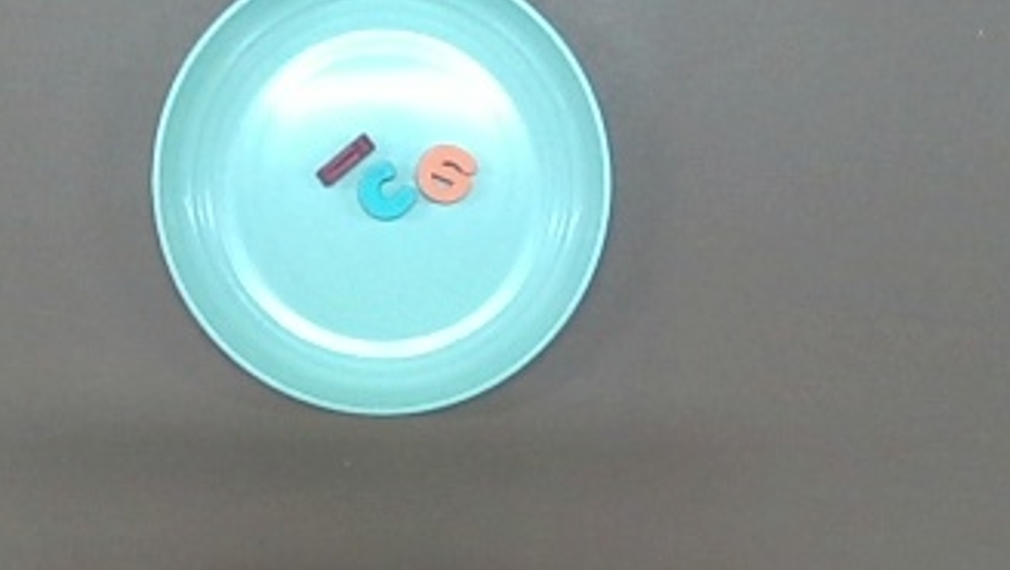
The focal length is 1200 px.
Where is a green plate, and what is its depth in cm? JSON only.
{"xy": [229, 297], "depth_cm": 52.6}
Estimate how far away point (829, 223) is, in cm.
54.0
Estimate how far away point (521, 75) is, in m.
0.516
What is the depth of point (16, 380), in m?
0.550
